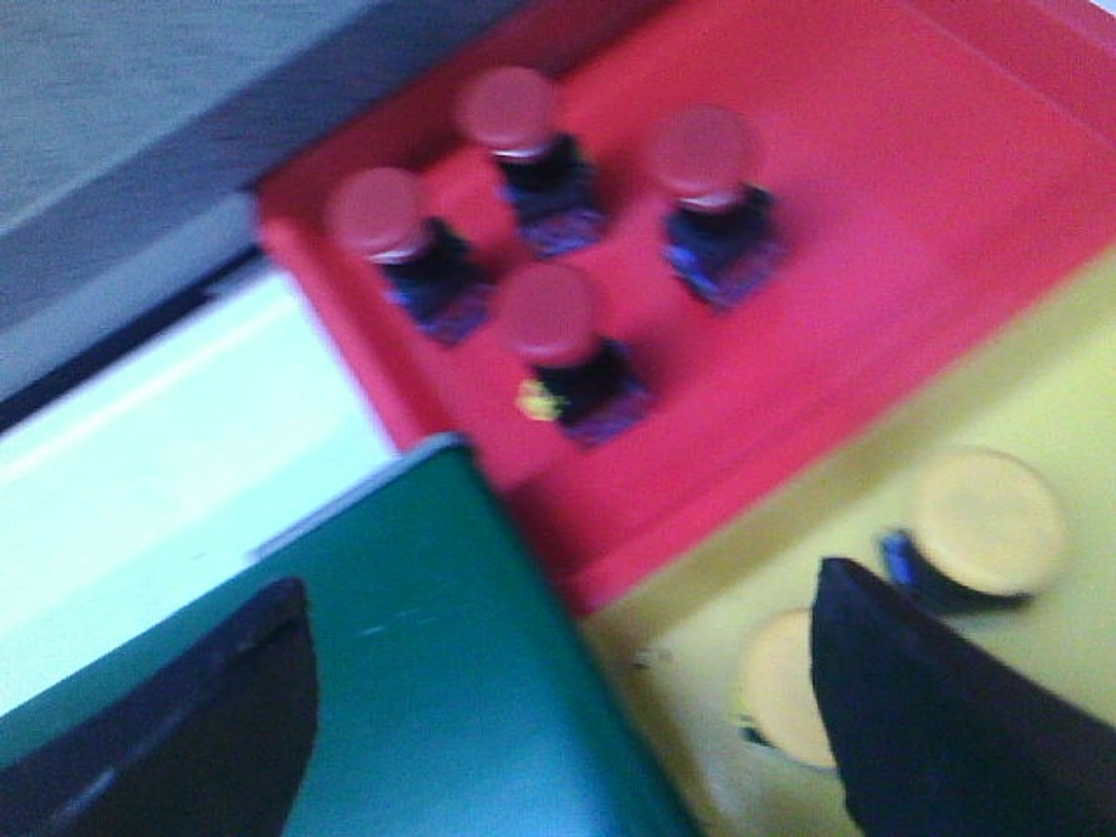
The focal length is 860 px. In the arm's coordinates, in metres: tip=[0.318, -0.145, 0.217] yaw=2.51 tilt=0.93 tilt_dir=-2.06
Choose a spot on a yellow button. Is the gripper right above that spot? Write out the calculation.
Yellow button: at (986, 515)
Spot straight below the gripper: (680, 783)
Error right in the picture ≈ 0.086 m
Error up in the picture ≈ 0.057 m
Picture right, in the arm's axes = (cos(yaw), sin(yaw)) = (cos(2.51), sin(2.51)) = (-0.807, 0.590)
Picture up, in the arm's axes = (-sin(yaw), cos(yaw)) = (-0.590, -0.807)
Move = error right × picture right + error up × picture up = 0.086 × (-0.807, 0.590) + 0.057 × (-0.590, -0.807) = (-0.103, 0.005) m
Goal = tip + move = (0.318, -0.145) + (-0.103, 0.005) = (0.215, -0.140) m
Length of the move = √((-0.103)² + 0.005²) = 0.103 m
Lined up (within 0.02 m)? 0.103 ≥ 0.02, so no
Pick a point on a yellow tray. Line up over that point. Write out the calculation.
Yellow tray: at (1033, 396)
Spot straight below the gripper: (680, 783)
Error right in the picture ≈ 0.134 m
Error up in the picture ≈ 0.127 m
Picture right, in the arm's axes = (cos(yaw), sin(yaw)) = (cos(2.51), sin(2.51)) = (-0.807, 0.590)
Picture up, in the arm's axes = (-sin(yaw), cos(yaw)) = (-0.590, -0.807)
Move = error right × picture right + error up × picture up = 0.134 × (-0.807, 0.590) + 0.127 × (-0.590, -0.807) = (-0.183, -0.023) m
Goal = tip + move = (0.318, -0.145) + (-0.183, -0.023) = (0.135, -0.168) m
Length of the move = √((-0.183)² + (-0.023)²) = 0.184 m
Lined up before the move (within 0.02 m)? 0.184 ≥ 0.02, so no
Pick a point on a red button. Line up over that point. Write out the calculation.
Red button: at (548, 306)
Spot straight below the gripper: (680, 783)
Error right in the picture ≈ -0.027 m
Error up in the picture ≈ 0.140 m
Picture right, in the arm's axes = (cos(yaw), sin(yaw)) = (cos(2.51), sin(2.51)) = (-0.807, 0.590)
Picture up, in the arm's axes = (-sin(yaw), cos(yaw)) = (-0.590, -0.807)
Move = error right × picture right + error up × picture up = -0.027 × (-0.807, 0.590) + 0.140 × (-0.590, -0.807) = (-0.061, -0.129) m
Goal = tip + move = (0.318, -0.145) + (-0.061, -0.129) = (0.257, -0.274) m
Length of the move = √((-0.061)² + (-0.129)²) = 0.143 m
Lined up before the move (within 0.02 m)? 0.143 ≥ 0.02, so no
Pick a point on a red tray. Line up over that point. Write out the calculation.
Red tray: at (939, 175)
Spot straight below the gripper: (680, 783)
Error right in the picture ≈ 0.124 m
Error up in the picture ≈ 0.230 m
Picture right, in the arm's axes = (cos(yaw), sin(yaw)) = (cos(2.51), sin(2.51)) = (-0.807, 0.590)
Picture up, in the arm's axes = (-sin(yaw), cos(yaw)) = (-0.590, -0.807)
Move = error right × picture right + error up × picture up = 0.124 × (-0.807, 0.590) + 0.230 × (-0.590, -0.807) = (-0.236, -0.112) m
Goal = tip + move = (0.318, -0.145) + (-0.236, -0.112) = (0.082, -0.257) m
Length of the move = √((-0.236)² + (-0.112)²) = 0.261 m
Lined up before the move (within 0.02 m)? 0.261 ≥ 0.02, so no
